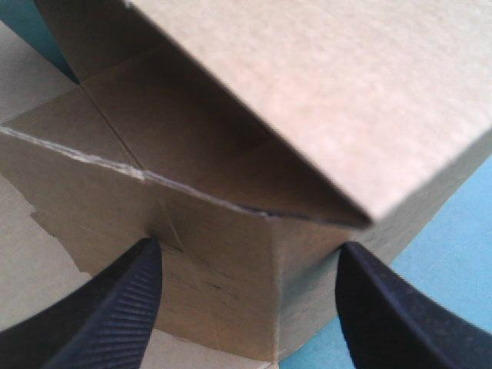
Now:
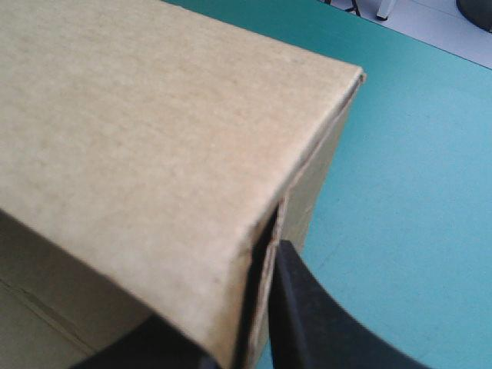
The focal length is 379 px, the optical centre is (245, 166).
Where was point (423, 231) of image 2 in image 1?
out of view
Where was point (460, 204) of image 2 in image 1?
out of view
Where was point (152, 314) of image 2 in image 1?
on the gripper
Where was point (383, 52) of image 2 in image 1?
out of view
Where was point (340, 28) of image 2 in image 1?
out of view
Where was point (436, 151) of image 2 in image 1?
out of view
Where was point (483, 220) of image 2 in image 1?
out of view
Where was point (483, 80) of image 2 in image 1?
out of view
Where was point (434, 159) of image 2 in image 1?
out of view
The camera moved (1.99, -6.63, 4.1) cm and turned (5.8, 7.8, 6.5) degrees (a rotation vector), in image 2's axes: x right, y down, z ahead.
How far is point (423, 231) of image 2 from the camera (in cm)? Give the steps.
Same point in image 1: out of view, so can't triangulate
Depth by eye ≈ 29.2 cm
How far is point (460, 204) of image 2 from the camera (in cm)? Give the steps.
Same point in image 1: out of view, so can't triangulate
Depth by eye ≈ 30.7 cm
